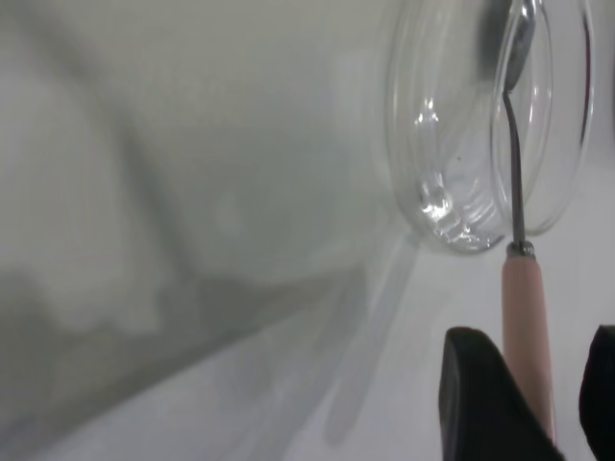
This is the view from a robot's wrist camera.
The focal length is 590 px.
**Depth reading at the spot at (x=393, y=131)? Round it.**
I'd say 0.17 m.

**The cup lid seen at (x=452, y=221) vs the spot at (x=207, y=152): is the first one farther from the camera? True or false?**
True

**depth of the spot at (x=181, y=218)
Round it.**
0.12 m from the camera.

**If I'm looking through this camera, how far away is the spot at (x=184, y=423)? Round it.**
The camera is 0.12 m from the spot at (x=184, y=423).

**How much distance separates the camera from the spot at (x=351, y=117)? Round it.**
It's 0.15 m away.

